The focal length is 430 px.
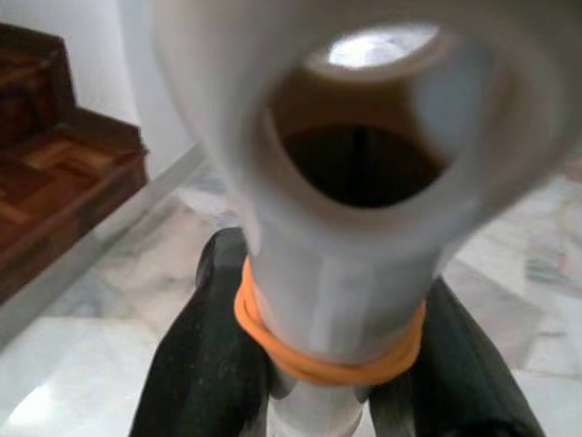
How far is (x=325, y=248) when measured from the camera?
5.4cm

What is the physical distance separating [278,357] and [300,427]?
33 mm

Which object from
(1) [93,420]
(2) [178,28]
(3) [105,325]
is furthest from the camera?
(3) [105,325]

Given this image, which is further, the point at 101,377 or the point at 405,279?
the point at 101,377

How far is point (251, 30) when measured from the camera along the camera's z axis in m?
0.043

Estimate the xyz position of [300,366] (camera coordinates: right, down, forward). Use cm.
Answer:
(0.1, 2.0, 6.0)

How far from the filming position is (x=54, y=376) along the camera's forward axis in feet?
2.685

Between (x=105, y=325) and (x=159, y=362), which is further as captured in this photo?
(x=105, y=325)

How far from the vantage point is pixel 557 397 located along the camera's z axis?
857 millimetres

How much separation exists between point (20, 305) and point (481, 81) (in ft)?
3.303

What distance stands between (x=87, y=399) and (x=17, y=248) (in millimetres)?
315

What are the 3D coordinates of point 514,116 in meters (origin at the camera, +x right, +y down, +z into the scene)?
(0.026, -0.012, 0.051)

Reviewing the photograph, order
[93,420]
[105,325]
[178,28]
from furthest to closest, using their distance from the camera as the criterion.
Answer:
[105,325], [93,420], [178,28]

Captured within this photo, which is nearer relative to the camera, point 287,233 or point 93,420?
point 287,233

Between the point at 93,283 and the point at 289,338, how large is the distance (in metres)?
1.041

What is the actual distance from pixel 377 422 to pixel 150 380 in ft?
0.132

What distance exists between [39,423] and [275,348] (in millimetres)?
901

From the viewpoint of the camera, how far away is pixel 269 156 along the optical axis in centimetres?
5.3

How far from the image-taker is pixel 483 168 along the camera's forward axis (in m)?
0.053

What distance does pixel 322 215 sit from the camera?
0.054 m

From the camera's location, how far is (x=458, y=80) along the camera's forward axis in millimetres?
54

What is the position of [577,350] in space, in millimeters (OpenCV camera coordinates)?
(616, 284, 942)

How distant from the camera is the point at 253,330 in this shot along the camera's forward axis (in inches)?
2.42
